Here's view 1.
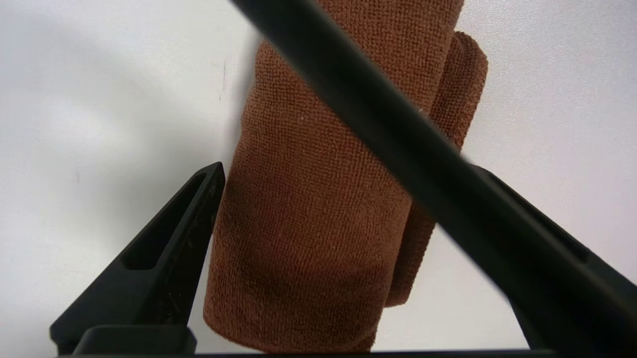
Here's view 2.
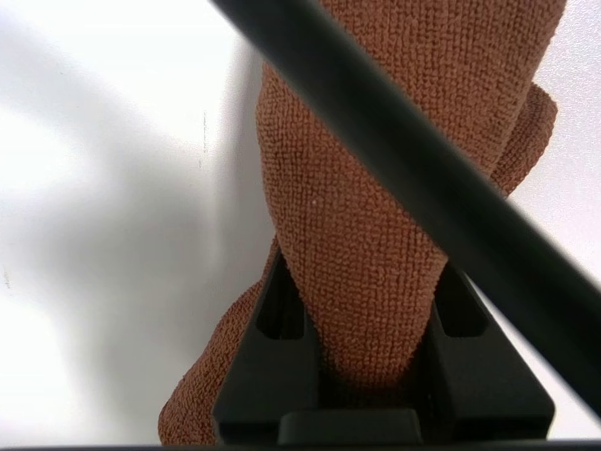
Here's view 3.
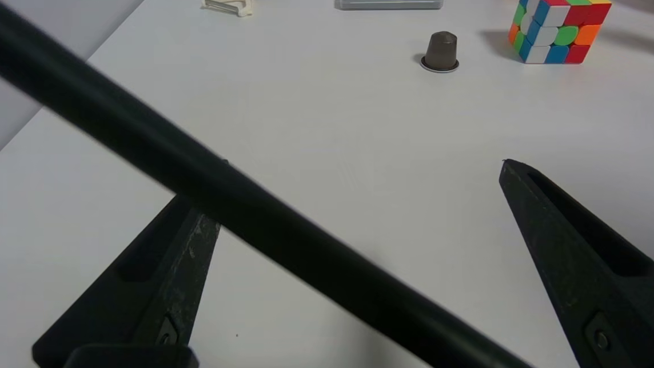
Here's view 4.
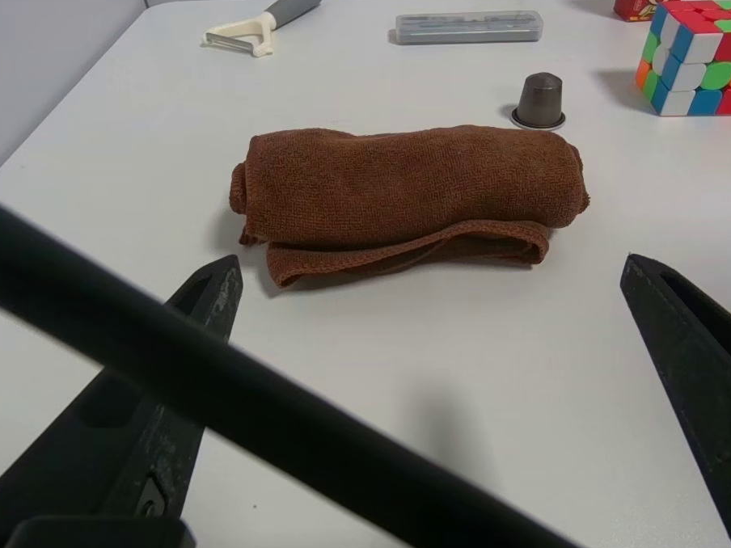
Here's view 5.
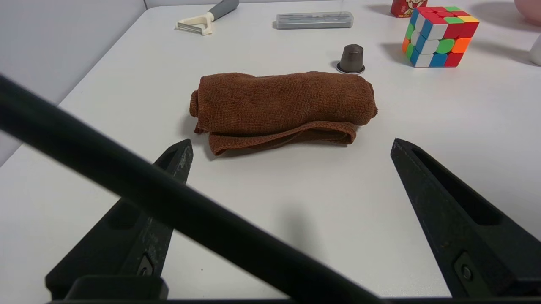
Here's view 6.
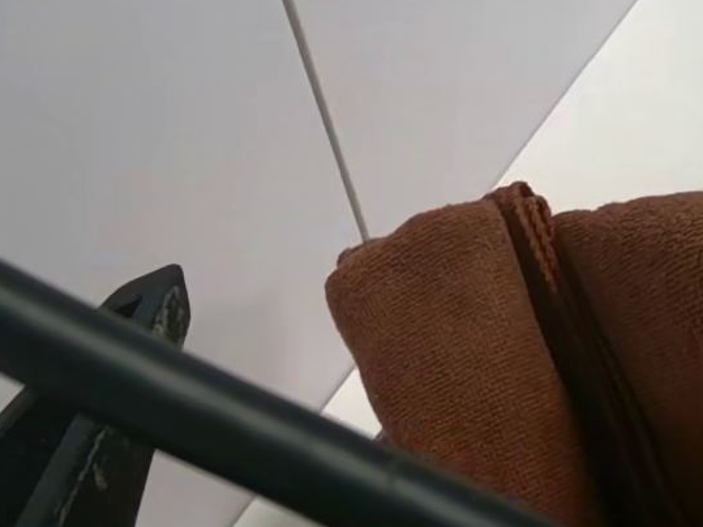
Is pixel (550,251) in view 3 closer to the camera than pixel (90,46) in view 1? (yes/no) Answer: Yes
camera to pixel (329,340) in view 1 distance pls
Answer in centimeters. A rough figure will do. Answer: 13 cm
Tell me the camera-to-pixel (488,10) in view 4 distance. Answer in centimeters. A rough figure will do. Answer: 51 cm
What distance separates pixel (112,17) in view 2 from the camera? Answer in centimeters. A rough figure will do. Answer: 12 cm
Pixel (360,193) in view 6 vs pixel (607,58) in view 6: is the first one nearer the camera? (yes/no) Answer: Yes
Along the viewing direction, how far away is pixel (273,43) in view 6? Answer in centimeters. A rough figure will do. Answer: 27 cm
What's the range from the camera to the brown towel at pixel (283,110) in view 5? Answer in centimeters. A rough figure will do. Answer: 23 cm
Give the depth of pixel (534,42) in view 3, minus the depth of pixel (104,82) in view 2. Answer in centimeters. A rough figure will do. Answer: 20 cm
